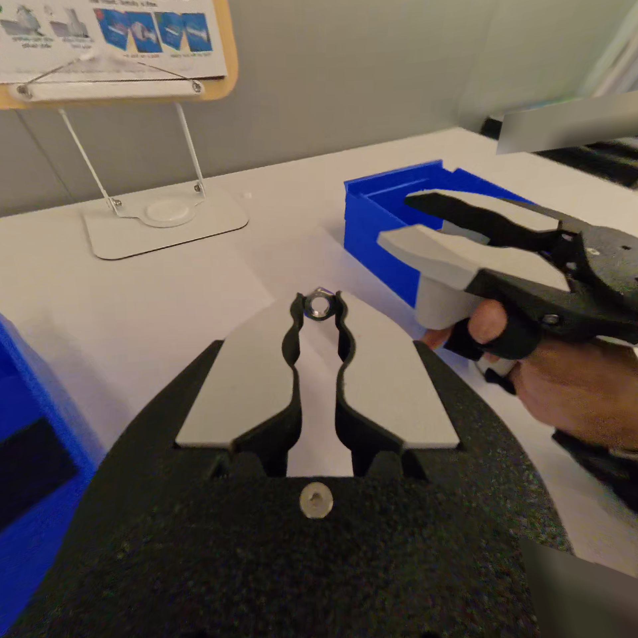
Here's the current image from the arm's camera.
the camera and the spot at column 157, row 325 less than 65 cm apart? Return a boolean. true
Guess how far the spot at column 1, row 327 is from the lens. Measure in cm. 17.3 cm
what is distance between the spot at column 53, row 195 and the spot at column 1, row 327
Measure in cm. 39.7 cm
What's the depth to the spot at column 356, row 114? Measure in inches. 26.0 in
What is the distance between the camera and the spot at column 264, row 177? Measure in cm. 56.4 cm
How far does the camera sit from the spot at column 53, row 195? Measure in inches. 17.0 in
